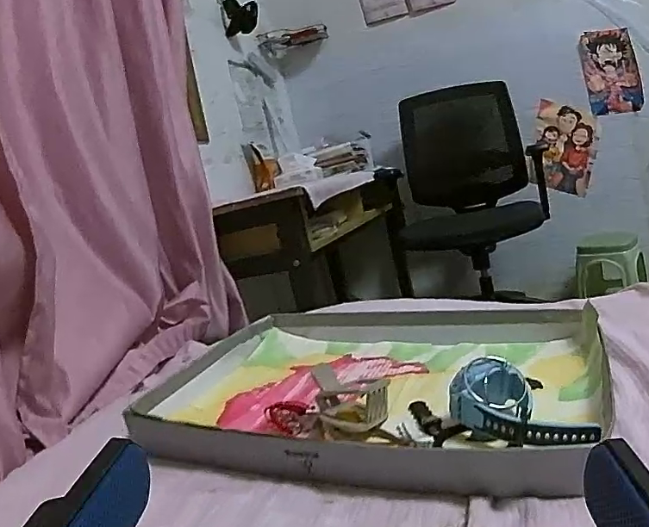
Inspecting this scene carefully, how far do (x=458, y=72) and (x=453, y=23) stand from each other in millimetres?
221

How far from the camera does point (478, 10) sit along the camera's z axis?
1.993 metres

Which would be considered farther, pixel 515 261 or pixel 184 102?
pixel 515 261

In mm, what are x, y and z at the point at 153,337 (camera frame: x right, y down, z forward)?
(-347, 147, 1029)

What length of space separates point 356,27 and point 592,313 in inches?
81.27

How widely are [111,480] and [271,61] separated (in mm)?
2298

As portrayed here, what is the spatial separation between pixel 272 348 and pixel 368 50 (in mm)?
1921

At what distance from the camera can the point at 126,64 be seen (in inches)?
42.14

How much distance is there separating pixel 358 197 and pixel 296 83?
2.914 ft

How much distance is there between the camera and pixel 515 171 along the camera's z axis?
1880 millimetres

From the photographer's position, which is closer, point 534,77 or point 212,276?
point 212,276

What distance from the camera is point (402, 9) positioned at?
2.094 meters

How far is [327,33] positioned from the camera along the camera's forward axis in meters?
2.213

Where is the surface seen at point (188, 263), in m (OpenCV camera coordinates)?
(-0.303, -0.001, 1.156)

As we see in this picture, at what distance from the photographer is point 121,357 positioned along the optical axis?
3.069 ft

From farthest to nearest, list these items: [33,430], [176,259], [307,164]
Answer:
1. [307,164]
2. [176,259]
3. [33,430]

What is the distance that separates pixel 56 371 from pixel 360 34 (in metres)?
1.912

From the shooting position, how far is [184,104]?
123.5 centimetres

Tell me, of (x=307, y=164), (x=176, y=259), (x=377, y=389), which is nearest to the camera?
(x=377, y=389)

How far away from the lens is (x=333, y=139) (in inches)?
90.32

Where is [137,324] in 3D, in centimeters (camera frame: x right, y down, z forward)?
(-36.6, 11.5, 98.6)

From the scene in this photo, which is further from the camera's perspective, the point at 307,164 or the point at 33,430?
the point at 307,164

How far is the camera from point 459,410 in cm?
34.0
